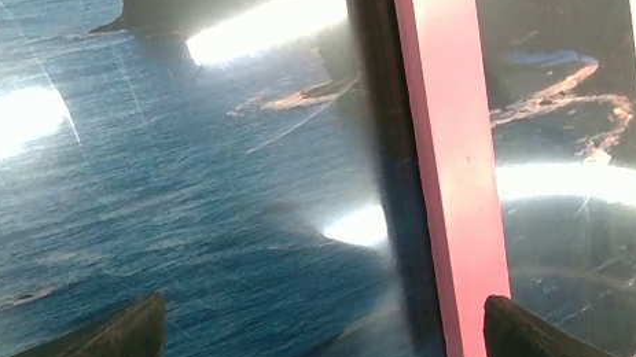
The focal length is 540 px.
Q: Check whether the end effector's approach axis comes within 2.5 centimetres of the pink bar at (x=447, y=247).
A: no
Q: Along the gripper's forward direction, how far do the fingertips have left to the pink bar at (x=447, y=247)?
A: 1.2 inches along the approach axis.
